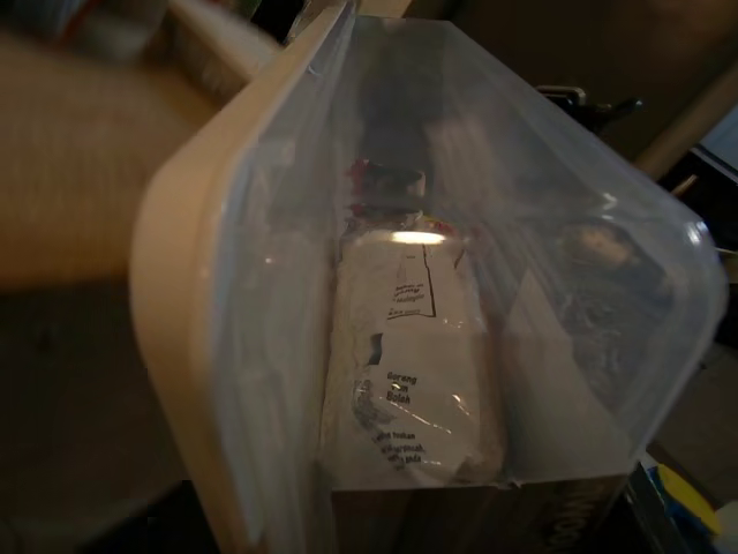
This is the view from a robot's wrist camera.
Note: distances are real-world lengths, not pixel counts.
1. Compute the norm of the vector from point (271, 534) to point (248, 372). Roughly is fine. Answer in a sentence.
The distance separating point (271, 534) and point (248, 372) is roughly 4 cm.
2. From this vantage point, how far off is point (219, 474)? Roughly is fine. Answer in a sentence.
Seen from the camera, point (219, 474) lies at a depth of 7 cm.
3. Checking: how far is point (205, 336) from my camera right now? Roughly is fine. Answer in a sentence.
Seen from the camera, point (205, 336) lies at a depth of 7 cm.
4. What's the straight distance from point (219, 474) over to point (205, 336)? Roughly is fine. Answer in a sentence.
The actual distance between point (219, 474) and point (205, 336) is close to 2 cm.
5. i need the depth for point (271, 534)
Roughly is fine. Answer in a sentence.
Looking through the camera, point (271, 534) is about 9 cm away.
6. In this picture, how far from the camera is point (265, 412)? Roughly is fine. Answer in a sentence.
Point (265, 412) is at a depth of 9 cm.
7. Calculate the distance from point (142, 296) to point (250, 285). Roughly is fine. Answer in a sentence.
The actual distance between point (142, 296) and point (250, 285) is close to 2 cm.
8. Point (250, 285) — depth? Roughly is fine. Answer in a sentence.
The distance between the lens and point (250, 285) is 8 cm.
